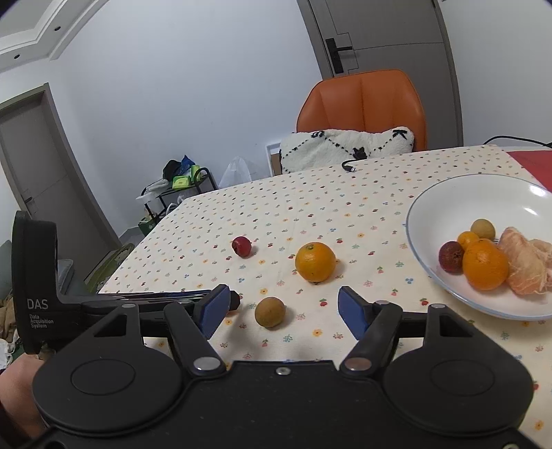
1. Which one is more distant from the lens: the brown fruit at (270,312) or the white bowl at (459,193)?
The white bowl
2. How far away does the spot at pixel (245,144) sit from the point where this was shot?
1803 millimetres
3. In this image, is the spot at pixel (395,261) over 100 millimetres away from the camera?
Yes
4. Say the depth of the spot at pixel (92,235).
2194 millimetres
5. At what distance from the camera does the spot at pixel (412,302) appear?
193 millimetres
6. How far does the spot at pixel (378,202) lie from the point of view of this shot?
338 millimetres
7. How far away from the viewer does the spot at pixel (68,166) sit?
1855 millimetres
